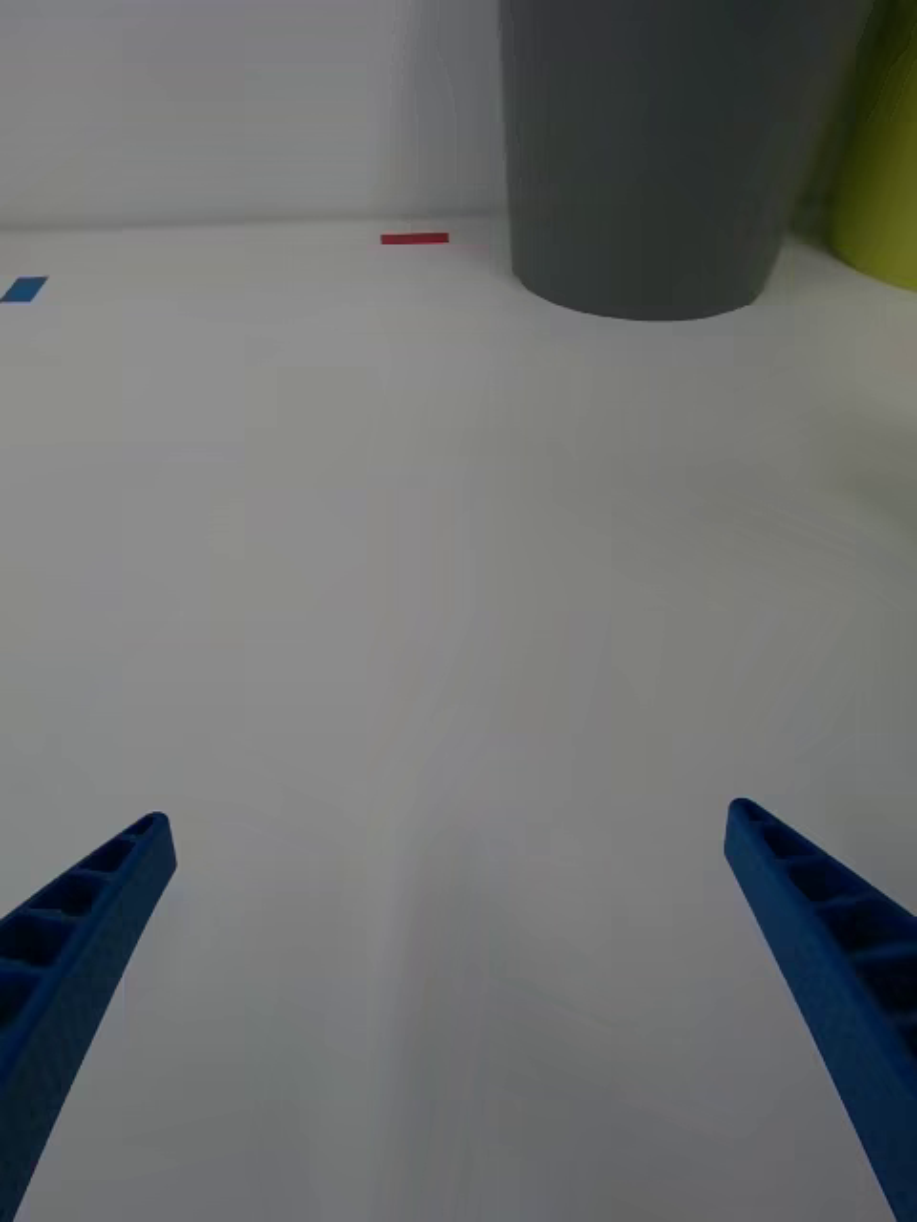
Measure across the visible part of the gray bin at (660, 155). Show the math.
Physical size ~ 15.7 cm
Edges: (507, 160), (814, 160)
Size in pixels = 814 - 507 = 307 px
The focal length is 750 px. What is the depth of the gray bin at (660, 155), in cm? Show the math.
Distance from the camera = focal length * physical size / size in pixels = 750 * 15.7 / 307 = 38.4 cm
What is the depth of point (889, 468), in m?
0.312
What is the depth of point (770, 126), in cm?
34.4
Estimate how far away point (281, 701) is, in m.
0.227
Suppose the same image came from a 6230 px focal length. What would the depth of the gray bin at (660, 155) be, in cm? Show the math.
Distance from the camera = focal length * physical size / size in pixels = 6230 * 15.7 / 307 = 318.6 cm
